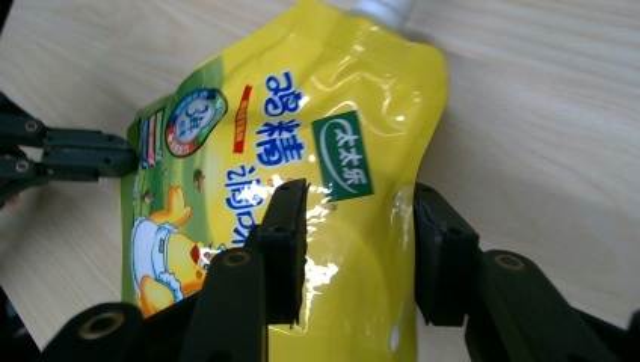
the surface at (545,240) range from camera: 11 cm.
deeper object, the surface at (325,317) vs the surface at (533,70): The surface at (533,70).
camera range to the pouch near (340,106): 12 cm.
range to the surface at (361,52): 12 cm.
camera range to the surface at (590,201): 11 cm.
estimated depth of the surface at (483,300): 6 cm.
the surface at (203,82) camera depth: 18 cm.
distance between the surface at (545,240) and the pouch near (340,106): 9 cm.
